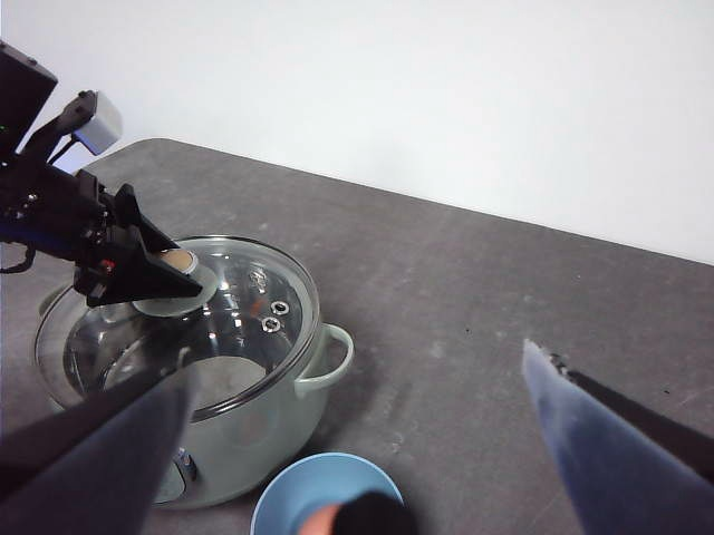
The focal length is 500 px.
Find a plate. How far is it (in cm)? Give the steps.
Pixel: (285, 495)
Opposite edges: (253, 510), (383, 470)
Apparent size = sqrt((383 - 253)^2 + (510 - 470)^2) = 136 px
Actual size: about 10.6 cm
Depth = focal length * actual size / apparent size = 500 * 10.6 / 136 = 39.0 cm
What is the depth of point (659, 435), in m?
0.089
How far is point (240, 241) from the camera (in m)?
0.515
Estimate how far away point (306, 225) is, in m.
0.798
